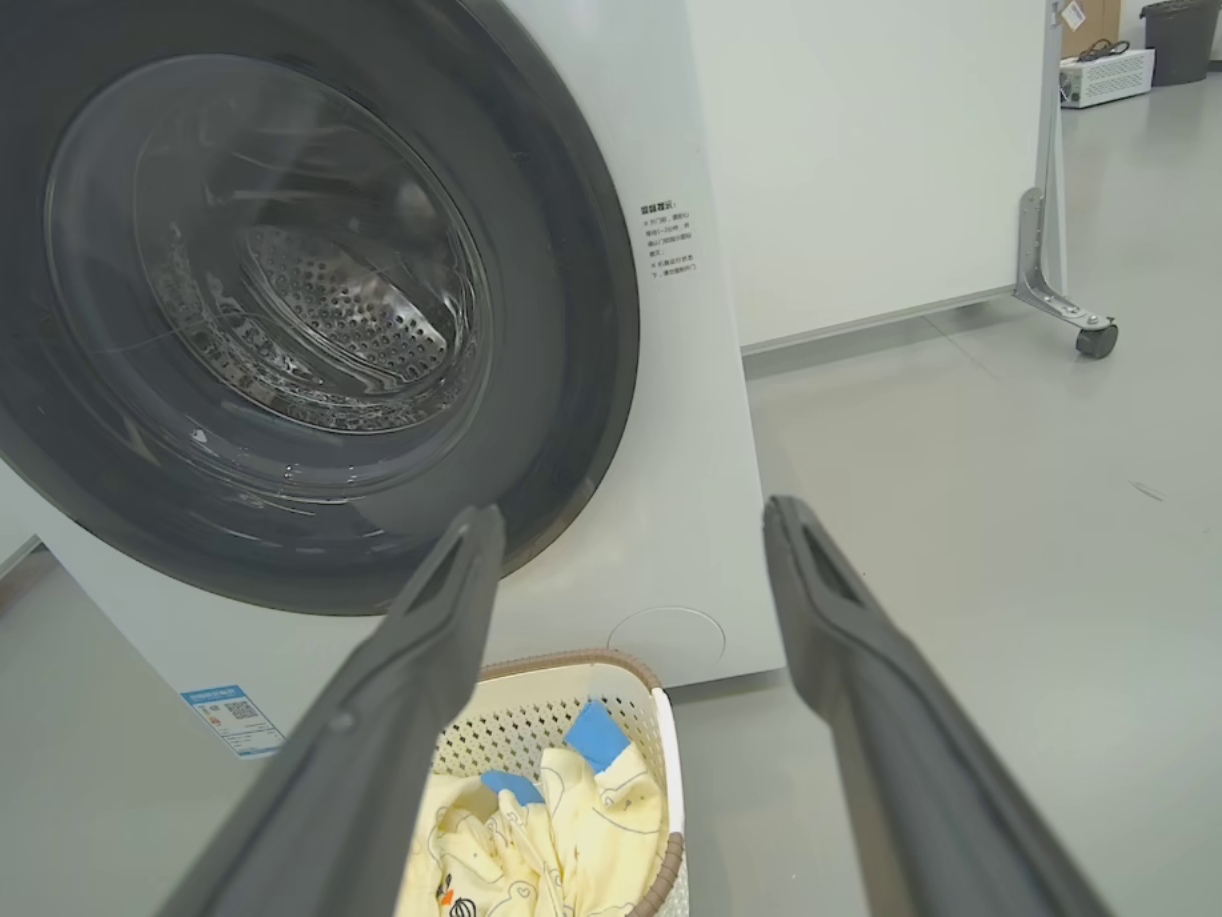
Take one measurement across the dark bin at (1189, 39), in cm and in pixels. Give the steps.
Physical size ≈ 25.0 cm
Endpoints: (1147, 46), (1213, 36)
Apparent size = √((1213 − 1147)² + (46 − 36)²) = 67 px
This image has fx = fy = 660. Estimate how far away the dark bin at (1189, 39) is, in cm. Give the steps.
Depth = focal length × physical size / apparent size = 660 × 25.0 / 67 = 246.3 cm
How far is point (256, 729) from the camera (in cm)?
63.7
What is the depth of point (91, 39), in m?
0.336
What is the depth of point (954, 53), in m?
0.930
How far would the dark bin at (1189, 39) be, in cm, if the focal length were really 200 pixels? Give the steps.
Depth = focal length × physical size / apparent size = 200 × 25.0 / 67 = 74.6 cm
